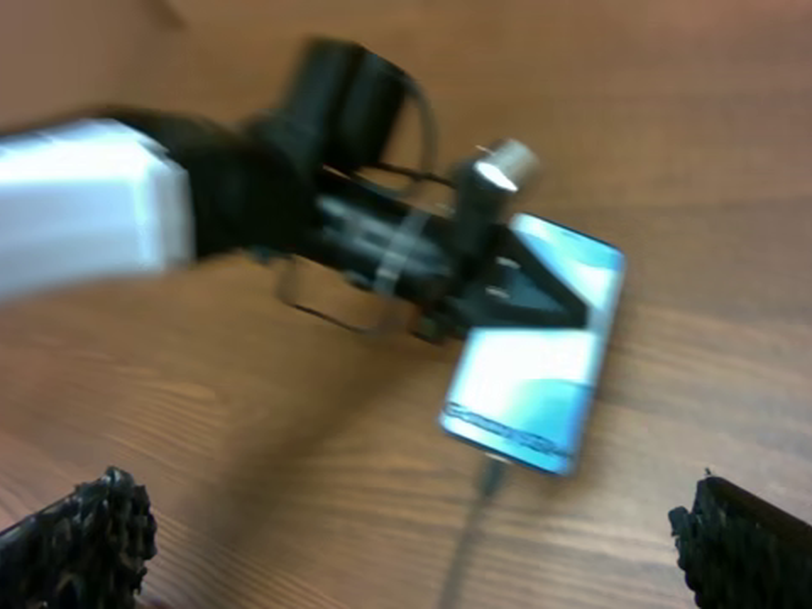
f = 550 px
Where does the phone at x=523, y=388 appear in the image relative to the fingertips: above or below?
above
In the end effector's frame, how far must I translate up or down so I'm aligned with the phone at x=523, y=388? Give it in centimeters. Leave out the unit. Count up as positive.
-10.9
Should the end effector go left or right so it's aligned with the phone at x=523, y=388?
right
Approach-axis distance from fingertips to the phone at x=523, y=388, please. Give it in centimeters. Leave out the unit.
20.2
